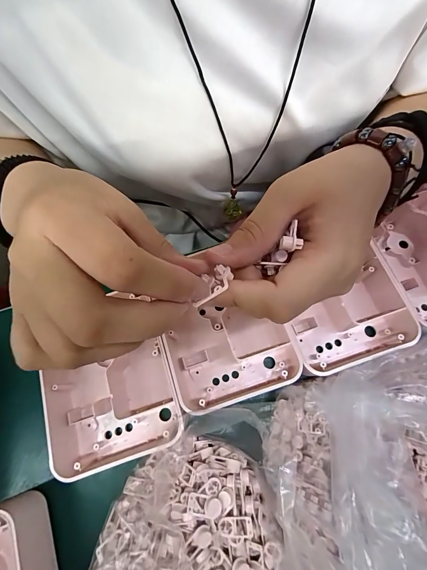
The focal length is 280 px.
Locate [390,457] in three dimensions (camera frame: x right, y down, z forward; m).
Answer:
(0.102, 0.099, 0.160)

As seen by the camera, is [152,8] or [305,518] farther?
[305,518]

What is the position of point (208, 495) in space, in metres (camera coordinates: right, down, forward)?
(-0.003, 0.147, 0.195)

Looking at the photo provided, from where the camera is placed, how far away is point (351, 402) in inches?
7.32

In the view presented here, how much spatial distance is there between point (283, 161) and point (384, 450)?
21.7cm

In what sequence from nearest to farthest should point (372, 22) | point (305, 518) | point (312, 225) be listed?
point (312, 225), point (372, 22), point (305, 518)

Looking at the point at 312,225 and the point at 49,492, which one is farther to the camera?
the point at 49,492

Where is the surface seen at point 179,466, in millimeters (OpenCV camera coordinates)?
(-26, 140, 215)

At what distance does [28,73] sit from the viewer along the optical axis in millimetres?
166

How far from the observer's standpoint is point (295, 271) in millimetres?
118

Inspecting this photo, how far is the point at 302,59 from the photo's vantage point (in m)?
0.16

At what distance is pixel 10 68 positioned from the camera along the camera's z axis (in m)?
0.17

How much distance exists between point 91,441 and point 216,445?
0.347ft

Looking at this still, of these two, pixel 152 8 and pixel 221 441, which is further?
pixel 221 441

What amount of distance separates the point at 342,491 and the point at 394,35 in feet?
0.87

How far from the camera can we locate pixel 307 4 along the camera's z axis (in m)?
0.14

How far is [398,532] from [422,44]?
0.30 metres

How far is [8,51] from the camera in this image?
156 millimetres

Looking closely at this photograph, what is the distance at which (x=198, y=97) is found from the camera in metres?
0.17

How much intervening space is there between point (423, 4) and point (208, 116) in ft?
0.43

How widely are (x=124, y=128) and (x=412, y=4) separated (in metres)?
0.18

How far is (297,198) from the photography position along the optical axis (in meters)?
0.13

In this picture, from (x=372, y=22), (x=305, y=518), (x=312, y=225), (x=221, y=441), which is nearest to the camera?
(x=312, y=225)
